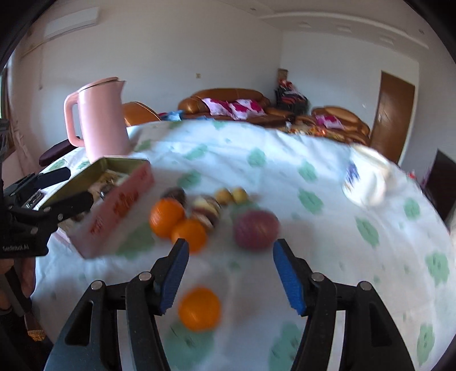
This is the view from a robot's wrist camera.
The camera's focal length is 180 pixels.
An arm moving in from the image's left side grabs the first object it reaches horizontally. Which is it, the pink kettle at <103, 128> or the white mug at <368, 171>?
the pink kettle

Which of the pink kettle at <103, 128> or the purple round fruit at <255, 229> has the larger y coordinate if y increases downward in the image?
the purple round fruit

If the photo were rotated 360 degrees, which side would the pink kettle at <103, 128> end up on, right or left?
left

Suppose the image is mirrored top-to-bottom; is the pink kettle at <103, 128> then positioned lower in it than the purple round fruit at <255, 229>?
yes

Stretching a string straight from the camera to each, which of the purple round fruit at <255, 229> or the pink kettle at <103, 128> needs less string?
the purple round fruit

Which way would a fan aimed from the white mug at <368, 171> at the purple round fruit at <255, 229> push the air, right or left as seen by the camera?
left

